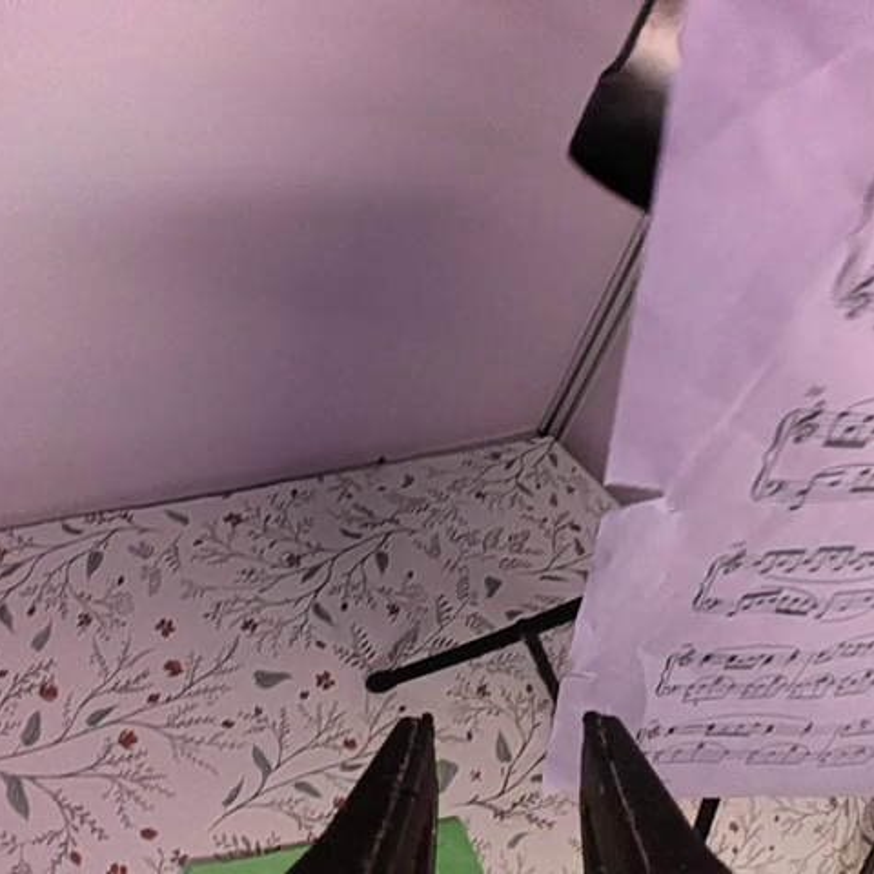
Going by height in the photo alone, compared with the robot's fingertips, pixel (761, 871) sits lower.
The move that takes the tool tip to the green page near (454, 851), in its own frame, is 0.041 meters left, 0.366 meters down and 0.154 meters forward.
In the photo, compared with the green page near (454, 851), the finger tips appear higher.
